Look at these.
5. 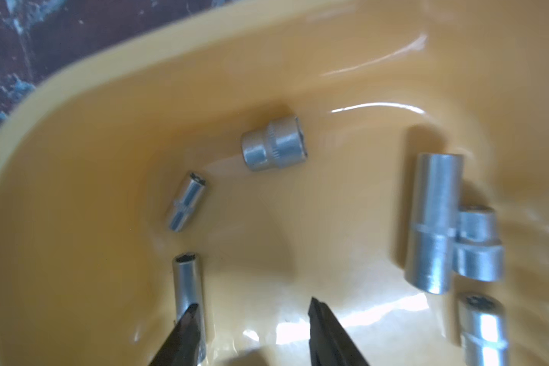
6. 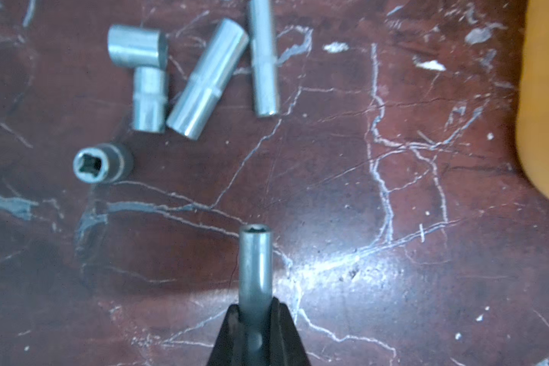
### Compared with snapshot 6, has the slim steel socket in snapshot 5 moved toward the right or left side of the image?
right

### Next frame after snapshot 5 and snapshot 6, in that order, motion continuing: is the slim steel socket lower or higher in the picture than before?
higher

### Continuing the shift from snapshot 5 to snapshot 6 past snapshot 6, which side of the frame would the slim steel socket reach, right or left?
left

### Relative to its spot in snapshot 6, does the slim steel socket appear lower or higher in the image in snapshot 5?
lower

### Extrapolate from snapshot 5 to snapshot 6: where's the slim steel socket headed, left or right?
left

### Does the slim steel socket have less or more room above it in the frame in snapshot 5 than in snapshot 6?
more

